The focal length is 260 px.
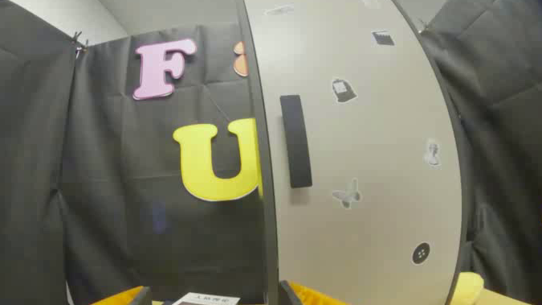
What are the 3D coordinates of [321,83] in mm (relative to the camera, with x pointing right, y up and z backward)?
(89, 130, -413)

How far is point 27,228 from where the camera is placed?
0.570 m

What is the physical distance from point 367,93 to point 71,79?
1294 mm

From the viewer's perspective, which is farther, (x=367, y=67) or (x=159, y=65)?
(x=159, y=65)

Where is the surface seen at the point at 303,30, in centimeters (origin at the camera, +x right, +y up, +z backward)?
(7.3, 26.3, -44.4)

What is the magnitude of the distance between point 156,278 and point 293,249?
2.642 ft

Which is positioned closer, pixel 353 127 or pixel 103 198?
pixel 353 127

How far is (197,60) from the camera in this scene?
110.4 cm

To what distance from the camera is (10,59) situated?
0.544 metres

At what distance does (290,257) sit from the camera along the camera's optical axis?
0.357 m

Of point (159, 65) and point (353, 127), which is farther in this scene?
point (159, 65)

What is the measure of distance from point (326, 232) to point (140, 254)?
0.846 m

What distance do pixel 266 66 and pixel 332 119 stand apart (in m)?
0.152

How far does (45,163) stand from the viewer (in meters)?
0.731

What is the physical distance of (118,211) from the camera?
87.3 cm

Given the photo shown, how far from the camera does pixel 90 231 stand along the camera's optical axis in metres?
0.818

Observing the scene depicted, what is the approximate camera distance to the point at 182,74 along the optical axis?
42.27 inches

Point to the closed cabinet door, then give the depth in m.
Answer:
(362, 156), 0.387 m
